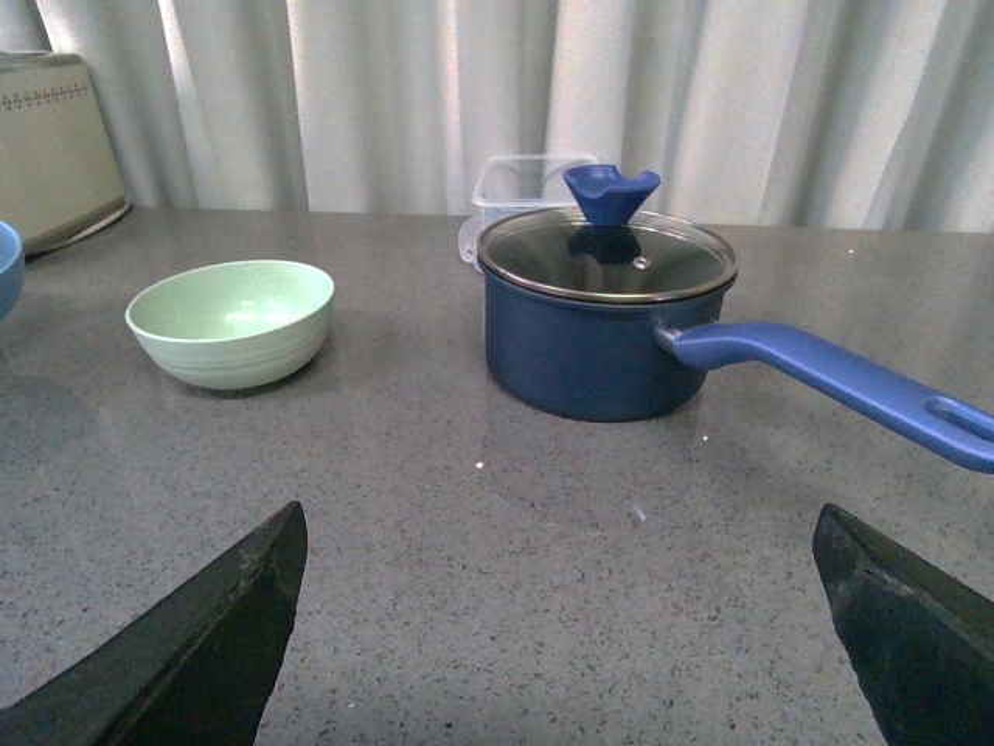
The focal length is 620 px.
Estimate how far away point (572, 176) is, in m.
0.40
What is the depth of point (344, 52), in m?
0.70
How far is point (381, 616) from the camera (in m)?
0.27
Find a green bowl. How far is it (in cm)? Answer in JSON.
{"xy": [230, 322], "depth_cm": 47.3}
